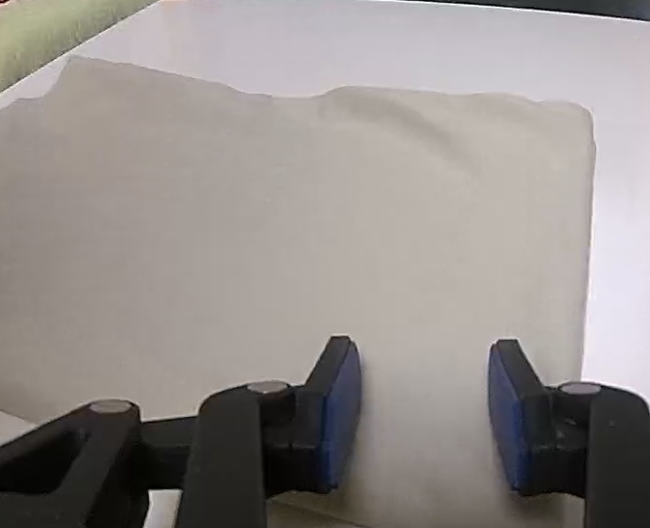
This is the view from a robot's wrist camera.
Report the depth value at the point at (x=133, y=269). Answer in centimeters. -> Somewhere near 19.4 cm.
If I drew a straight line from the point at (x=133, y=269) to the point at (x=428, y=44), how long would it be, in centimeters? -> I get 23.1 cm.
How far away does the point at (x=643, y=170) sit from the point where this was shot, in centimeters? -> The depth is 23.8 cm.
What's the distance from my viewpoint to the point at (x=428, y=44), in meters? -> Roughly 0.364 m from the viewpoint.
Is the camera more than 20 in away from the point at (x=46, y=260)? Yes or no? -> No
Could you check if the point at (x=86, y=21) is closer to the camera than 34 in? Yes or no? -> Yes
